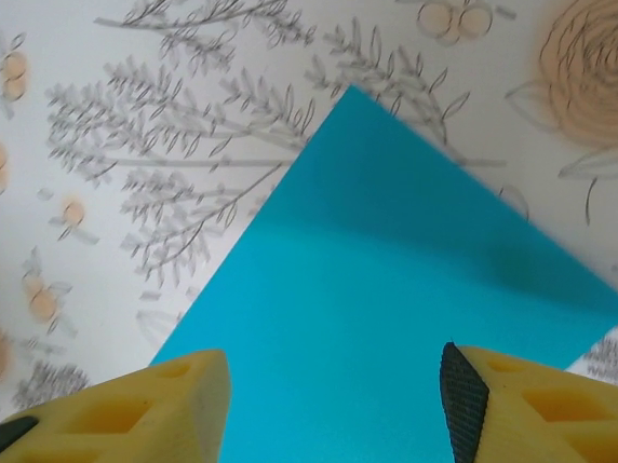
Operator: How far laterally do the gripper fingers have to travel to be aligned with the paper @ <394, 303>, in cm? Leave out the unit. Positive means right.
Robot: 1.8
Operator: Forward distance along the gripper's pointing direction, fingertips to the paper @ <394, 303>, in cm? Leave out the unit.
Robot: 3.2
